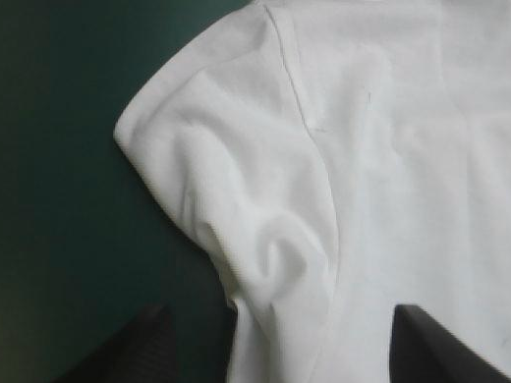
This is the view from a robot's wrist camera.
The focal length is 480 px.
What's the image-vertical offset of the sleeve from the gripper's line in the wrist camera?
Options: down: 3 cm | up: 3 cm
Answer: up: 3 cm
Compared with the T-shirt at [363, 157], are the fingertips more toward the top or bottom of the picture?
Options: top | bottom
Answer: bottom
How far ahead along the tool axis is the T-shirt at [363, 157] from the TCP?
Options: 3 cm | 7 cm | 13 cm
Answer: 13 cm
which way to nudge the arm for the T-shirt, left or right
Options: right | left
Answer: right
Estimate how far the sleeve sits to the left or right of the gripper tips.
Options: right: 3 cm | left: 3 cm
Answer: left: 3 cm
